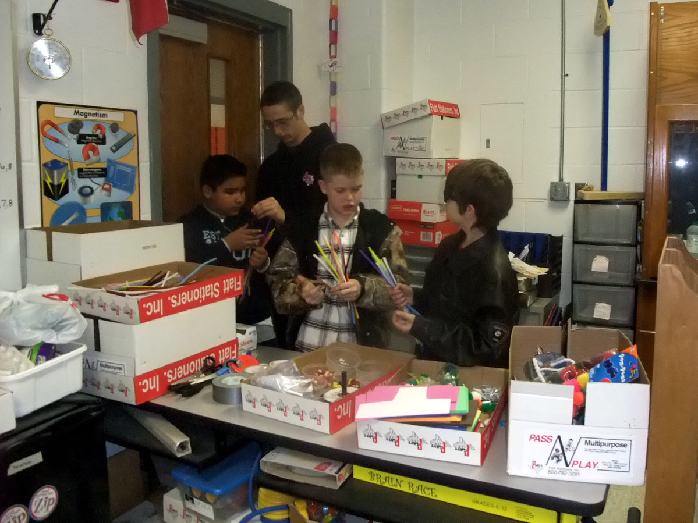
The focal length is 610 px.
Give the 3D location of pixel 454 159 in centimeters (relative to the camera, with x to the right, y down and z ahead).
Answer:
(59, -57, 345)

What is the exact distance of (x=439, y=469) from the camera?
1288 millimetres

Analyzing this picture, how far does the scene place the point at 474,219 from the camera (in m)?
1.96

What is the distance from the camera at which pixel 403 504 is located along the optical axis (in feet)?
4.51

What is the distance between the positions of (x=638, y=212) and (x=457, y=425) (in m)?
2.18

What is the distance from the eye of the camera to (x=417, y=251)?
347 centimetres

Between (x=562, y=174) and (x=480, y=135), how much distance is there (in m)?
0.53

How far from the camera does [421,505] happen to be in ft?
4.47

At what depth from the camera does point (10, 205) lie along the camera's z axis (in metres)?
1.90

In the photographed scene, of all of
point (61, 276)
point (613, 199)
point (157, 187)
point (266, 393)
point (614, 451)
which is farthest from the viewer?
point (613, 199)

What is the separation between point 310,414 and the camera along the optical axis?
4.73 ft

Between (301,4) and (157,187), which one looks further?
(301,4)

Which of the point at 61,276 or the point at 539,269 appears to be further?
the point at 539,269

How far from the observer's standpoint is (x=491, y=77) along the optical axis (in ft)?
11.7

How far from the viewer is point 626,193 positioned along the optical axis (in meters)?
3.06

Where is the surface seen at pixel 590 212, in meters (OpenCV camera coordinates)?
(1.22, -0.25, 3.10)

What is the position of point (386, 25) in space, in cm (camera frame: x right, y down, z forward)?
(21, -132, 342)

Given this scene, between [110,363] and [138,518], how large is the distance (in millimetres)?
790

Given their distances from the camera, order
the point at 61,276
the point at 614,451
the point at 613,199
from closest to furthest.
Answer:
the point at 614,451 → the point at 61,276 → the point at 613,199

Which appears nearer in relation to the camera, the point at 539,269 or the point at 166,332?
the point at 166,332

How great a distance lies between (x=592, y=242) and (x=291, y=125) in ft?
5.33

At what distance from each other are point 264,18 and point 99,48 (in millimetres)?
1039

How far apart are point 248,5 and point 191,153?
0.75 metres
